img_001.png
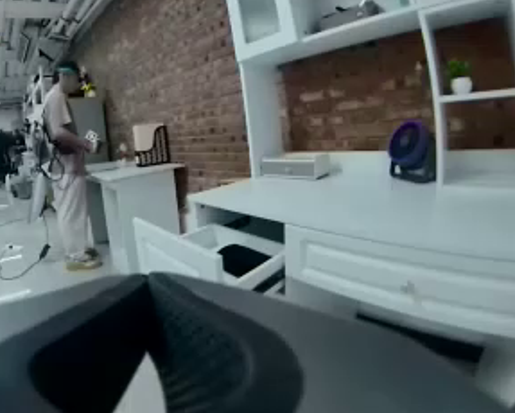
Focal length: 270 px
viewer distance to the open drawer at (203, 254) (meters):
0.6
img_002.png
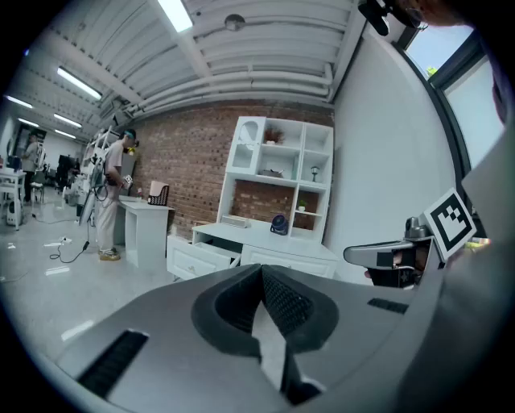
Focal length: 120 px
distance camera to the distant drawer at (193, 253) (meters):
0.5
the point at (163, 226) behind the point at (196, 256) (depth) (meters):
0.8
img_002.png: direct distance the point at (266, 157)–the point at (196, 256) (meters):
1.2
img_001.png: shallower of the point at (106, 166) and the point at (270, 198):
point at (270, 198)
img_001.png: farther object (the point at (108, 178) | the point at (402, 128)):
point at (108, 178)
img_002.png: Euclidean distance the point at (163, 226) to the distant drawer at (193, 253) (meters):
1.3
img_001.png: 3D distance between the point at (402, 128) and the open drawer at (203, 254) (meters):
0.8
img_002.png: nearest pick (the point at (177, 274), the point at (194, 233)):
point at (177, 274)
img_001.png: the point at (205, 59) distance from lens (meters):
1.6
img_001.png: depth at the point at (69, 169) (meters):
1.6
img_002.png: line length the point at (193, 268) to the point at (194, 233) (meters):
0.3
